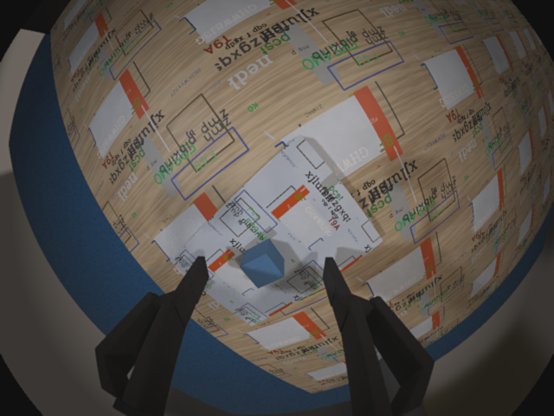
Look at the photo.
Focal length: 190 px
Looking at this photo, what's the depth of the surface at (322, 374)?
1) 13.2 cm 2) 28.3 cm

2

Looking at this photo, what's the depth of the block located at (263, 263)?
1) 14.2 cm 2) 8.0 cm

1

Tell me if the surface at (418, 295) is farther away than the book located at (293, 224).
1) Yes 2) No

1

